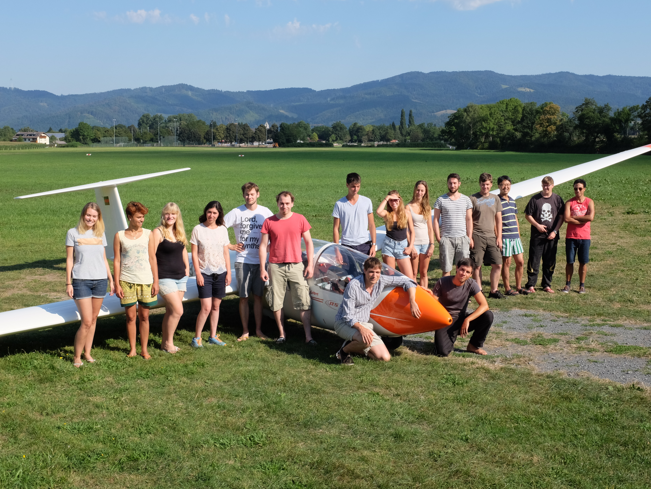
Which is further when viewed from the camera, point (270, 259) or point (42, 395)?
point (270, 259)

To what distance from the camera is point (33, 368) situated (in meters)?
7.90

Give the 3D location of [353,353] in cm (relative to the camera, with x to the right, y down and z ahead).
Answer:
(36, 138, 784)

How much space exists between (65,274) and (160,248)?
23.4ft

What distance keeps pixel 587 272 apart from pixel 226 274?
8332 mm

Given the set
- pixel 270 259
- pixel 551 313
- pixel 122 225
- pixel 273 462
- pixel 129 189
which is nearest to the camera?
pixel 273 462

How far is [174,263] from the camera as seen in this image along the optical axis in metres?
7.98

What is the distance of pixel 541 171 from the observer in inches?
1808

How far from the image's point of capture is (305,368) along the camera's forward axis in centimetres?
767

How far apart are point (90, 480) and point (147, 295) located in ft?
9.88

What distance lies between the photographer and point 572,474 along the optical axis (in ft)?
16.1

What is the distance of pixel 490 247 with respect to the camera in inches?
416

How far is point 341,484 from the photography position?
495 centimetres

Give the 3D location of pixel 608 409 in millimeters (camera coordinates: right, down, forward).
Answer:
(2847, 1657, 6105)

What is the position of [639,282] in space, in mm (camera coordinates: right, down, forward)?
(6206, 751, 11993)

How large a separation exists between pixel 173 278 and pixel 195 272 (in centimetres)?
32

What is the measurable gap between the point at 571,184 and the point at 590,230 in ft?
44.3

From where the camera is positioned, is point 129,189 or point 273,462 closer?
point 273,462

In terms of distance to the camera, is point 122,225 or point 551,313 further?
point 122,225

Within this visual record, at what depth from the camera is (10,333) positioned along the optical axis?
786 cm

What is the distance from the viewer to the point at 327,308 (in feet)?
27.6

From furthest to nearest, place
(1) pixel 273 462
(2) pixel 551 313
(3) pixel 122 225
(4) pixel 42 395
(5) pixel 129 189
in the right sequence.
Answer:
(5) pixel 129 189 → (3) pixel 122 225 → (2) pixel 551 313 → (4) pixel 42 395 → (1) pixel 273 462

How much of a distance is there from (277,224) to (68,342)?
3.58m
